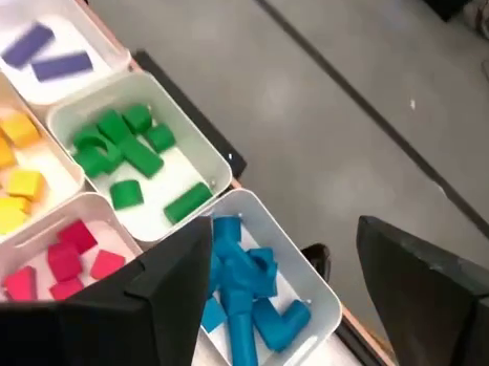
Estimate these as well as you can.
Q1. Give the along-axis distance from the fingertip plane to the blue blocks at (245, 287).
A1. 24.5 cm

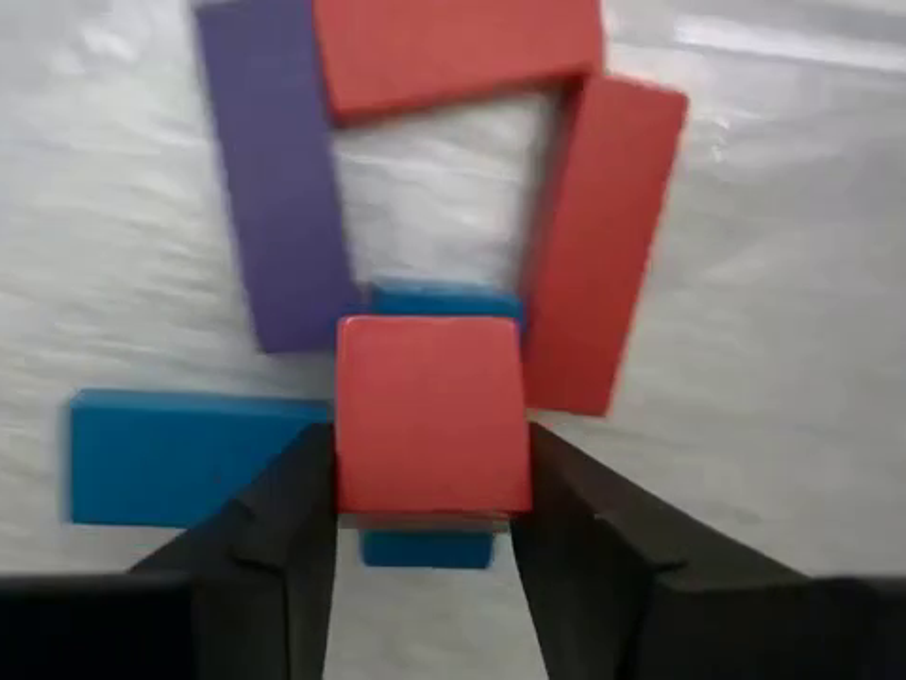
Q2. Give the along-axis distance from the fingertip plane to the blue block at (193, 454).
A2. 2.7 cm

